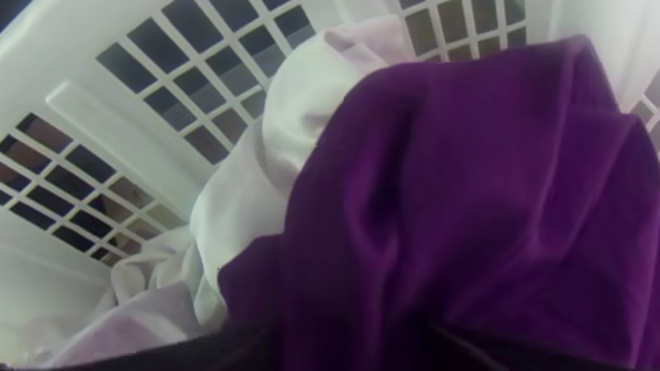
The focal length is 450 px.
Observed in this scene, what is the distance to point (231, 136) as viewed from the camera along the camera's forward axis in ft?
0.883

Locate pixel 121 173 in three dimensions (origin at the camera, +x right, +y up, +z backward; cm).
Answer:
(-12.9, 0.9, -25.6)

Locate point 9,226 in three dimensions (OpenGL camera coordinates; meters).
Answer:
(-0.216, -0.023, -0.243)

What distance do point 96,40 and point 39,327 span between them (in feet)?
0.726

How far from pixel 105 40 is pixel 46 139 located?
7.4cm

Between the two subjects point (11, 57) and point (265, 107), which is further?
point (265, 107)

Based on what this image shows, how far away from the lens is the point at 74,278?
29.9 cm

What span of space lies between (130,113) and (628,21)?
303 mm

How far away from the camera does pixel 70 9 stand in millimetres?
166

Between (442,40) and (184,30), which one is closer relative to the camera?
(184,30)

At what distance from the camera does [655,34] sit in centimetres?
21.0

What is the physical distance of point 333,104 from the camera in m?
0.223

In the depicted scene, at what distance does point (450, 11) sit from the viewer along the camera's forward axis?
24.1cm

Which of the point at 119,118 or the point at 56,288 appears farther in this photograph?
the point at 56,288

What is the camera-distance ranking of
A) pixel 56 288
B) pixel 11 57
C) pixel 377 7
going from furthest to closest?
pixel 56 288, pixel 377 7, pixel 11 57

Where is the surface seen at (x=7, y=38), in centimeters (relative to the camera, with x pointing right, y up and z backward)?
(-15.6, 7.3, -16.6)

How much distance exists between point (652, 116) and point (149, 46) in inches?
12.30

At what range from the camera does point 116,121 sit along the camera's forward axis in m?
0.226

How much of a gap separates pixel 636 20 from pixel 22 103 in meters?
0.354

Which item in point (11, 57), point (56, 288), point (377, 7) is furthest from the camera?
point (56, 288)

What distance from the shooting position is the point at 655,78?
23.4 centimetres

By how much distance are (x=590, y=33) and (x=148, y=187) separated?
308 mm

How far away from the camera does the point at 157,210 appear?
290 millimetres
